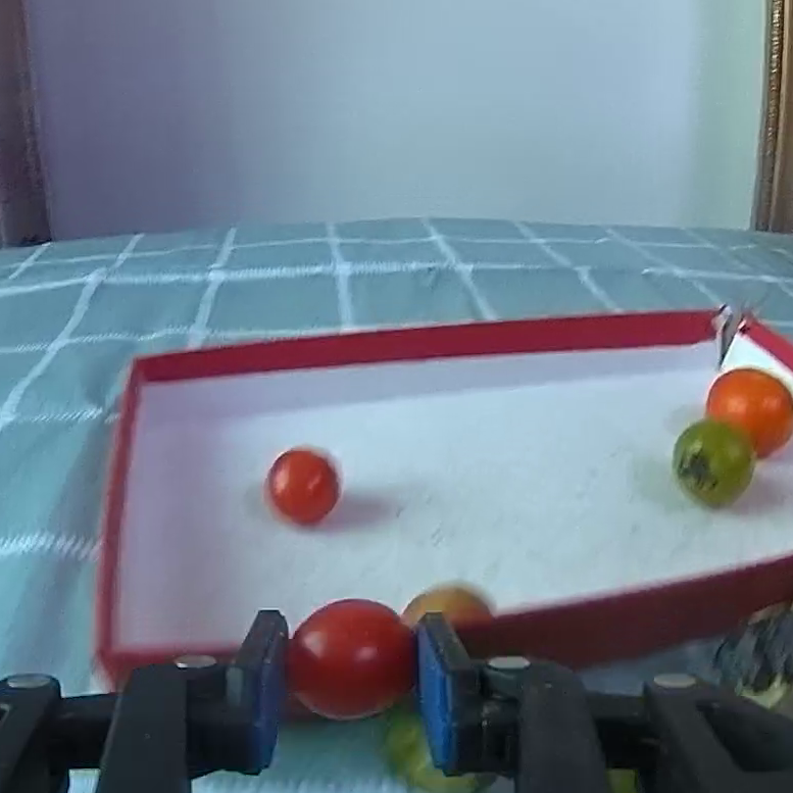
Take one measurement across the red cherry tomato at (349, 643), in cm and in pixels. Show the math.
Actual size ≈ 2.3 cm
Opposite edges: (347, 600), (355, 718)
Apparent size = sqrt((355 - 347)^2 + (718 - 600)^2) = 118 px
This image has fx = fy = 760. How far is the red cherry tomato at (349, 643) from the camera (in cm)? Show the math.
Distance from the camera = focal length * actual size / apparent size = 760 * 2.3 / 118 = 14.8 cm
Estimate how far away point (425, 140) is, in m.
1.132
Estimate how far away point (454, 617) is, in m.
0.193
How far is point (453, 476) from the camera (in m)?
0.299
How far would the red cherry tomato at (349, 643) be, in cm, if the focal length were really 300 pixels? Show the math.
Distance from the camera = focal length * actual size / apparent size = 300 * 2.3 / 118 = 5.8 cm
